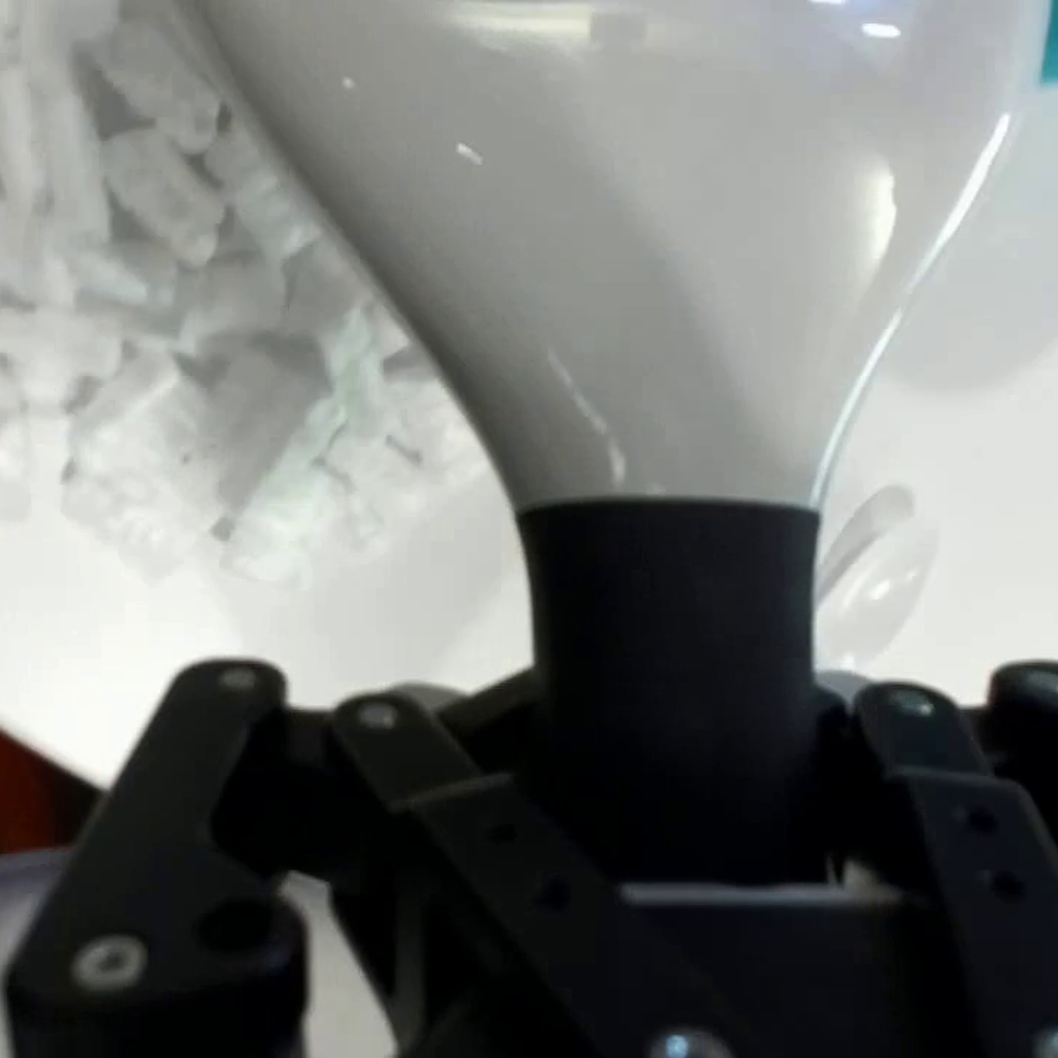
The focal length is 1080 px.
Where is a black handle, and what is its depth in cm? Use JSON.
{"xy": [670, 661], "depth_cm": 12.3}
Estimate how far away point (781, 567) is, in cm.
12.7
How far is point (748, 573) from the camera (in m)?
0.125
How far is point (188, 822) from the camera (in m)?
0.102
